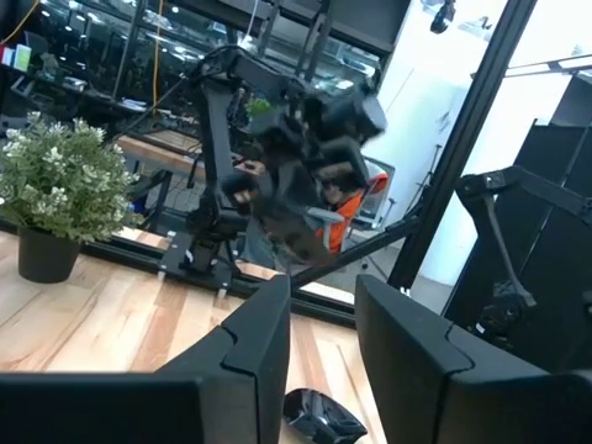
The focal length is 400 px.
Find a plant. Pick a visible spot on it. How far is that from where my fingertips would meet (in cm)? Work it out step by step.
Where the fingertips would meet: pixel (326, 296), depth ≈ 11.0 cm
Plant: pixel (62, 179), depth ≈ 47.9 cm
Forward = object depth - fingertip depth = 47.9 - 11.0 = 36.9 cm
Right of the fingertips ≈ -28.3 cm
Down from the fingertips ≈ -7.5 cm
Straight-line distance = √(forward² + right² + down²) = √(36.9² + (-28.3)² + (-7.5)²) = 47.1 cm
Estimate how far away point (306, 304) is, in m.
0.727
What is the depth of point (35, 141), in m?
0.476
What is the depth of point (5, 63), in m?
3.556
